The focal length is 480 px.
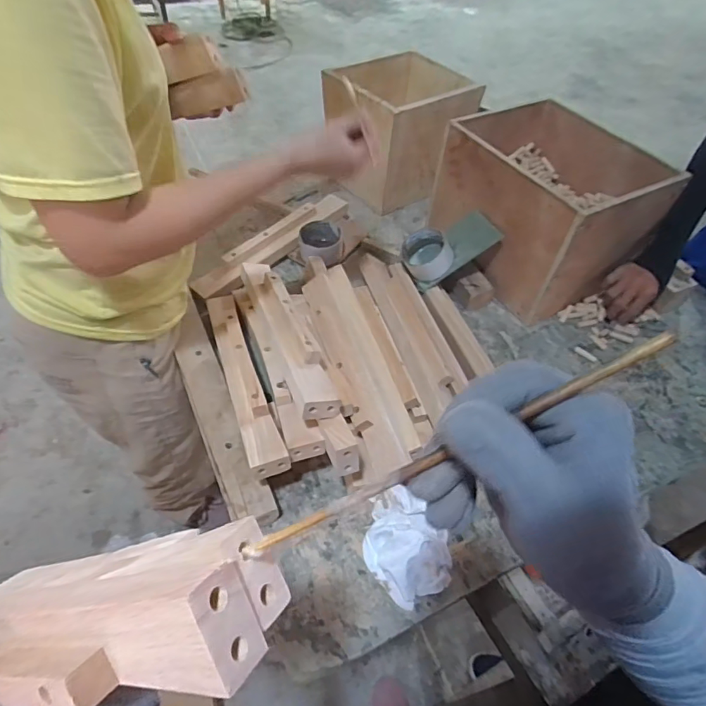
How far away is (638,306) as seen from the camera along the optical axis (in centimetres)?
85.6

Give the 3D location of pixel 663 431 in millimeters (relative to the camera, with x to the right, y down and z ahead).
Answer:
(501, 127, 775)

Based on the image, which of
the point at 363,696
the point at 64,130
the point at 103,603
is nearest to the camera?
the point at 103,603

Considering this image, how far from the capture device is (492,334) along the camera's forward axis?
34.15 inches

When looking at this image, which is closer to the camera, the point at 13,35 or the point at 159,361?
the point at 13,35

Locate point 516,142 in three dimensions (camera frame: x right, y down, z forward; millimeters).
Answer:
(359, -461, 1067)

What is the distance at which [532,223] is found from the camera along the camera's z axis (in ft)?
2.597

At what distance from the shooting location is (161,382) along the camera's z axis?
75.5 cm

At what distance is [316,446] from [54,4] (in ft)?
1.585

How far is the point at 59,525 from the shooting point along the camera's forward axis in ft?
4.439

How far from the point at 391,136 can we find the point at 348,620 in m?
0.833

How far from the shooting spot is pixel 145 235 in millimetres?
517

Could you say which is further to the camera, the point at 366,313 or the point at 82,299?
the point at 366,313

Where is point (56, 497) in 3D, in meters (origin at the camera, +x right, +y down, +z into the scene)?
(-0.882, 0.432, 1.401)

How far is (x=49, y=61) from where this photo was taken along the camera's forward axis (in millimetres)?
391

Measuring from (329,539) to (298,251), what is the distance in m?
0.563

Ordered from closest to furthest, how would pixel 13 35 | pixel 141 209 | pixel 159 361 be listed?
pixel 13 35 < pixel 141 209 < pixel 159 361

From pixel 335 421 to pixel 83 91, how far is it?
1.353 feet

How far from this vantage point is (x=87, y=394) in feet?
2.422

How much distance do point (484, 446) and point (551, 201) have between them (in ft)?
2.240

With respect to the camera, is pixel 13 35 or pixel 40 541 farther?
pixel 40 541

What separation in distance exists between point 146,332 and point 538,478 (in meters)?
0.635

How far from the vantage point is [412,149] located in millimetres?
1019
